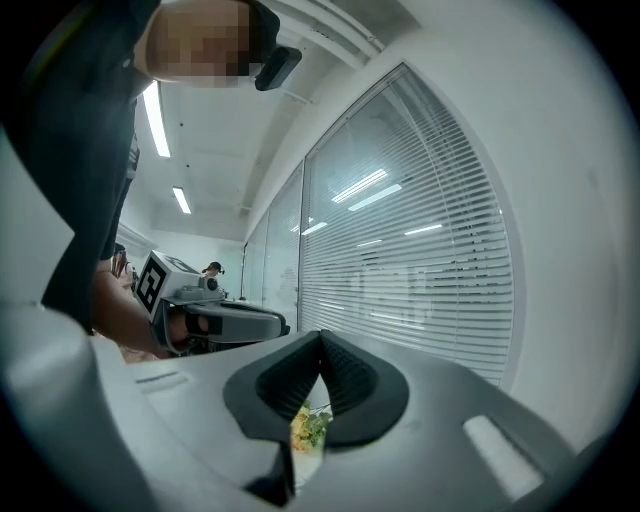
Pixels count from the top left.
Q1. Which sits closer to the camera, the spot at 269,137 or the spot at 362,254, in this frame?
A1. It's the spot at 362,254.

Q2. Is the spot at 438,240 or the spot at 239,224 the nearer one?
A2. The spot at 438,240 is the nearer one.

Q3. What is the depth value of the spot at 265,254 in m?
A3. The spot at 265,254 sits about 2.15 m away.

Q4. distance the spot at 269,137 and the spot at 228,174
(in m)
A4. It's about 1.54 m.

